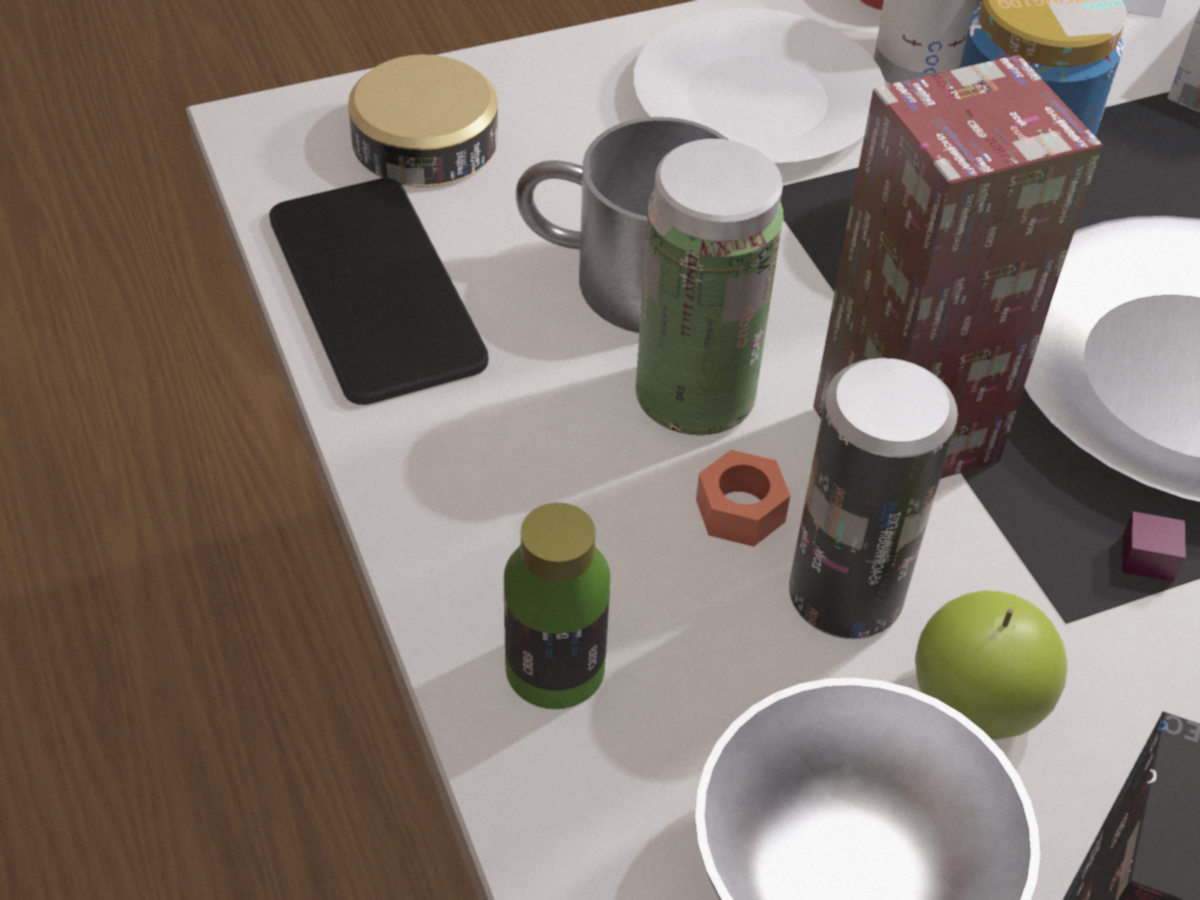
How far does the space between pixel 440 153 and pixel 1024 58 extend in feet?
1.042

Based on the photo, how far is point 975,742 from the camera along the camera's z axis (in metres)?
0.670

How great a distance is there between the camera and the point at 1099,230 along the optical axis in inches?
35.89

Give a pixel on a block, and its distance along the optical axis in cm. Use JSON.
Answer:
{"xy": [1153, 546], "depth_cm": 76.9}

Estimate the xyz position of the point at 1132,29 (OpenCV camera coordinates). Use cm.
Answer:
(34.2, -27.0, 107.3)

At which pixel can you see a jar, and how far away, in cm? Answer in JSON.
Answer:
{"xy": [707, 285], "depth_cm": 74.8}

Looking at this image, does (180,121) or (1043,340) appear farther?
(180,121)

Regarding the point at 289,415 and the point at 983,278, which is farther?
the point at 289,415

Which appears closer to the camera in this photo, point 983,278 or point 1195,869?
point 1195,869

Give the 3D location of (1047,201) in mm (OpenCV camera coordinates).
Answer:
(185, -103, 689)

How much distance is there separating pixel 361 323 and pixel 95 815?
787 mm

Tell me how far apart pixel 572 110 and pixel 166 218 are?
1109 millimetres

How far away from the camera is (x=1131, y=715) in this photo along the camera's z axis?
2.401ft

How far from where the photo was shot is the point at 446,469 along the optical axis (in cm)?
81.2

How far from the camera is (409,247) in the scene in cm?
90.4

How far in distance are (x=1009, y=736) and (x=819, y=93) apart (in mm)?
459

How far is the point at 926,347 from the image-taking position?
73.2 cm

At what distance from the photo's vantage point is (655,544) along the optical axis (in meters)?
0.786

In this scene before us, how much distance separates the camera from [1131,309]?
0.894m
